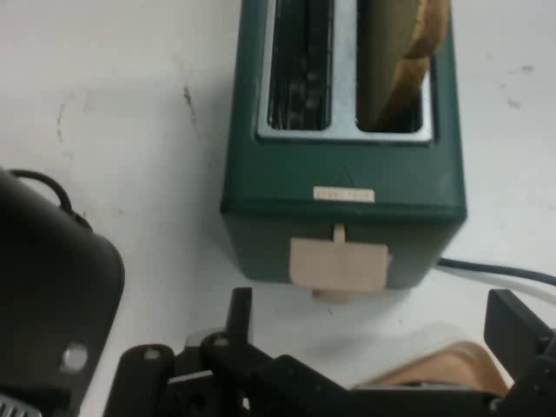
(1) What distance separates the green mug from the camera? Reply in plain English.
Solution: This image doesn't seem to have a green mug in it.
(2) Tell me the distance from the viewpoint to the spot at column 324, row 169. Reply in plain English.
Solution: The camera sees the spot at column 324, row 169 at a depth of 27.5 centimeters.
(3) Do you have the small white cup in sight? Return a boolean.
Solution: False
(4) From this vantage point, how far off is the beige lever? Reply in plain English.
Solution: The beige lever has a depth from the camera of 28.2 centimeters.
